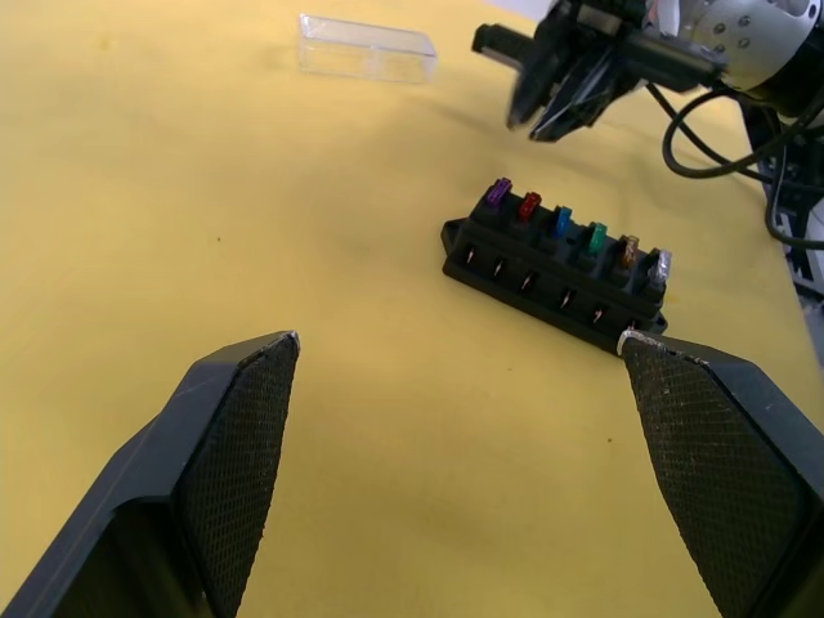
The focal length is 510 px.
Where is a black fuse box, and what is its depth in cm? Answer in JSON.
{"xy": [576, 277], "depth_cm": 22.1}
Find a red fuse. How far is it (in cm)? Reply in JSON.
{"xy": [531, 202], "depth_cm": 22.3}
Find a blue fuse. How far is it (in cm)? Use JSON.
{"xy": [564, 213], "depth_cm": 22.7}
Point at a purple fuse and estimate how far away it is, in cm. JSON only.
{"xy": [502, 186], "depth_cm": 23.3}
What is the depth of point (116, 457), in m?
0.062
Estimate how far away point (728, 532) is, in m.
0.069
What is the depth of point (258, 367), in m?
0.080
